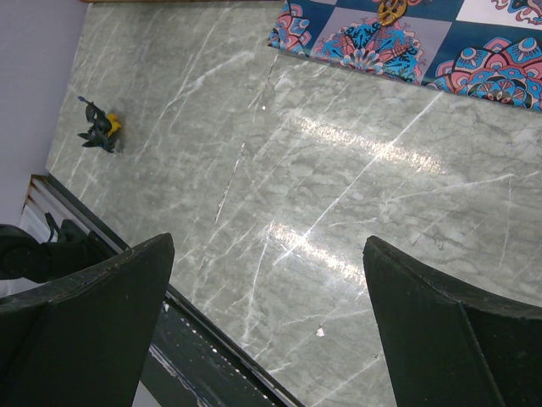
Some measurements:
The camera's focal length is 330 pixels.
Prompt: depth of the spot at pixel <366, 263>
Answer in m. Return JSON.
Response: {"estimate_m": 0.145}

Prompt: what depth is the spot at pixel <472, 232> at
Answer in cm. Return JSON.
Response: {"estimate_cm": 25.2}

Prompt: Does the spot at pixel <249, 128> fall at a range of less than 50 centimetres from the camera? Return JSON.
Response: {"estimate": true}

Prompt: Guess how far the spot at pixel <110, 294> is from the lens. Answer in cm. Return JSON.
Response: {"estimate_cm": 9.6}

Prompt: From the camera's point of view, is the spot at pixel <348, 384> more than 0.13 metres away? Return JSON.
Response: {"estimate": true}

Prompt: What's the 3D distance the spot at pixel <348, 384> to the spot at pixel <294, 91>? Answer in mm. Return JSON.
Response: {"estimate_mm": 291}

